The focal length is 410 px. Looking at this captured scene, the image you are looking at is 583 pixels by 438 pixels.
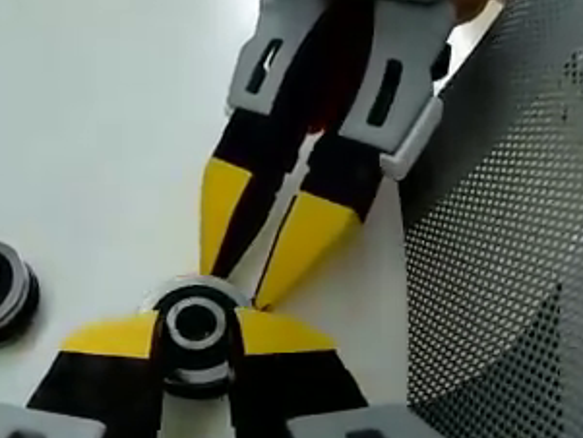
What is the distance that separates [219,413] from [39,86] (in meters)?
0.24

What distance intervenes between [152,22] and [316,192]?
256 millimetres

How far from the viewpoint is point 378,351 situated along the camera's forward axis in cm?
15.2

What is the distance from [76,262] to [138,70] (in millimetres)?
156

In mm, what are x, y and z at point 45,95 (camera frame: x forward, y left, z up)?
(223, 160, 75)

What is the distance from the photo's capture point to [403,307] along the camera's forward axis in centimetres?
16.6

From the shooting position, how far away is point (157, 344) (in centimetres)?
9.6

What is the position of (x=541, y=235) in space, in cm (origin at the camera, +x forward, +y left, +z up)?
(15.1, -10.6, -1.3)

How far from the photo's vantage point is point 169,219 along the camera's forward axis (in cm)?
17.8

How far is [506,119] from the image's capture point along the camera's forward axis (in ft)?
0.59

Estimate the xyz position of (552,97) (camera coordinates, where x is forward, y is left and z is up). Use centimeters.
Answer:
(15.7, -12.4, 4.6)

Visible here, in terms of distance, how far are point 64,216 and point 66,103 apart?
94 millimetres

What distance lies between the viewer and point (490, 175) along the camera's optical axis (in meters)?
0.19

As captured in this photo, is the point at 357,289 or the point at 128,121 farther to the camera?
the point at 128,121

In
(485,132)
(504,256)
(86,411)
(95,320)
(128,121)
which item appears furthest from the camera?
(128,121)

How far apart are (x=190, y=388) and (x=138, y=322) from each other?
36 millimetres

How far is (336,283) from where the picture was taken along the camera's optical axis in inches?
6.67

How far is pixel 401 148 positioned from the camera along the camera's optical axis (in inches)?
5.27

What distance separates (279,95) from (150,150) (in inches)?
3.56

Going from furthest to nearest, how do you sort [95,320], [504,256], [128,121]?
[128,121], [504,256], [95,320]

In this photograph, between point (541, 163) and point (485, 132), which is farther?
point (485, 132)

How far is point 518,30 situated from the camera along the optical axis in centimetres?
16.5
